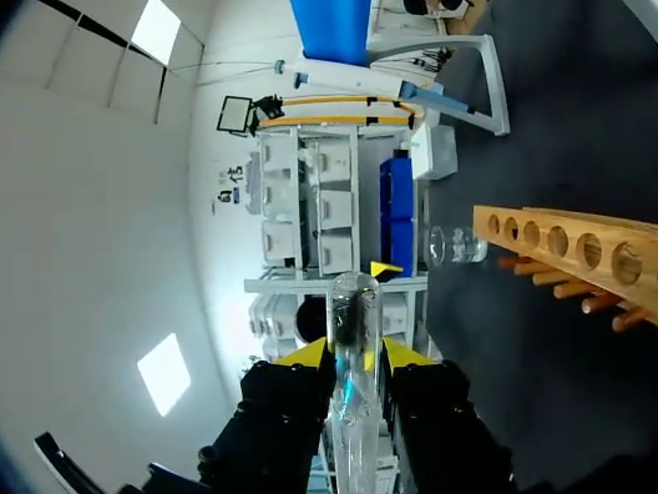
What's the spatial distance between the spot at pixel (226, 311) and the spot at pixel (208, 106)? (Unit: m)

About 2.2 metres.

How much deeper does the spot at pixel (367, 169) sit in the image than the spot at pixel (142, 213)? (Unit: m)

0.5 metres behind.

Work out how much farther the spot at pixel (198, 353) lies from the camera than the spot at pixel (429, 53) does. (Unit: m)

The spot at pixel (198, 353) is farther by 0.5 metres.

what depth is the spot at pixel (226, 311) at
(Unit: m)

It's roughly 2.6 metres from the lens.

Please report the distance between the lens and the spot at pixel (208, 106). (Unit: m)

2.3 metres.

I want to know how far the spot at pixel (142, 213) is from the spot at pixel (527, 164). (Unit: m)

I'd say 2.4 metres.

